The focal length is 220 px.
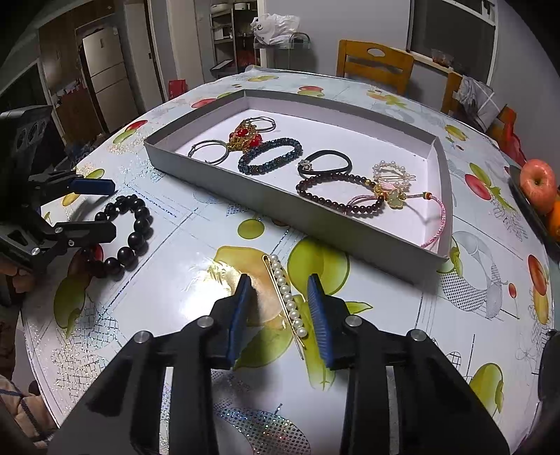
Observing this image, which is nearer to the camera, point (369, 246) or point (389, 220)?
point (369, 246)

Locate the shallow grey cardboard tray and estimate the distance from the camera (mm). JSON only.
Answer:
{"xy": [245, 194], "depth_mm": 155}

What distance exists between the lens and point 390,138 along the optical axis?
231 mm

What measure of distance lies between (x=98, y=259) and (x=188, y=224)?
0.096 meters

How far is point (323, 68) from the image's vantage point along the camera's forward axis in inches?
41.30

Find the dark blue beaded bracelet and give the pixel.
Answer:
[269, 156]

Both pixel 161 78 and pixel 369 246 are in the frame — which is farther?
pixel 161 78

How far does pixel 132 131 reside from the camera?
316 mm

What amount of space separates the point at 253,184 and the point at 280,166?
75mm

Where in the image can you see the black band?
(325, 163)

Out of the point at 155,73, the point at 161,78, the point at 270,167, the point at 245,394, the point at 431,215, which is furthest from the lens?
the point at 155,73

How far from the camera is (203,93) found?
41.2cm

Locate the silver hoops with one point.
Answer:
(208, 151)

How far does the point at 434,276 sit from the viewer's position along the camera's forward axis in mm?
128

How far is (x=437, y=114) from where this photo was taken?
0.363 metres

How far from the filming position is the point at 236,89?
41.5 centimetres

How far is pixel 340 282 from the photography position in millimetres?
131

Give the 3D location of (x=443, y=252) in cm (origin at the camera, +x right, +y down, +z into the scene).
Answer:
(10.1, 1.4, 10.1)

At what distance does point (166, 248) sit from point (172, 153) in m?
0.084

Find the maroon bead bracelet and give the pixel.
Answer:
(336, 194)

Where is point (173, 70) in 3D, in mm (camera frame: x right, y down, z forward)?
(-1127, -1728, 1665)

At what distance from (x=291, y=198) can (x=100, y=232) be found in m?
0.144
